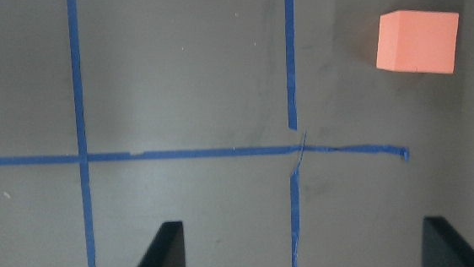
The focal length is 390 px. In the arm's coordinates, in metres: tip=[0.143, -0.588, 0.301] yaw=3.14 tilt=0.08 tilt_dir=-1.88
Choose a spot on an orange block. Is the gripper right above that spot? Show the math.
Orange block: at (417, 40)
Where the gripper would land: (278, 131)
Gap right in the image ≈ 0.137 m
Gap up in the image ≈ 0.095 m
Image right, in the arm's axes = (cos(yaw), sin(yaw)) = (cos(3.14), sin(3.14)) = (-1.000, 0.002)
Image up, in the arm's axes = (-sin(yaw), cos(yaw)) = (-0.002, -1.000)
Move = gap right * image right + gap up * image up = 0.137 * (-1.000, 0.002) + 0.095 * (-0.002, -1.000) = (-0.137, -0.095) m
Goal = tip + move = (0.143, -0.588) + (-0.137, -0.095) = (0.006, -0.683) m
Length of the move = sqrt((-0.137)^2 + (-0.095)^2) = 0.167 m
Lined up (within 0.02 m)? 0.167 >= 0.02, so no
